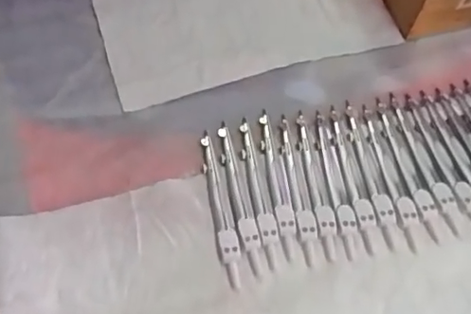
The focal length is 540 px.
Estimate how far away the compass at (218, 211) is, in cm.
42.9
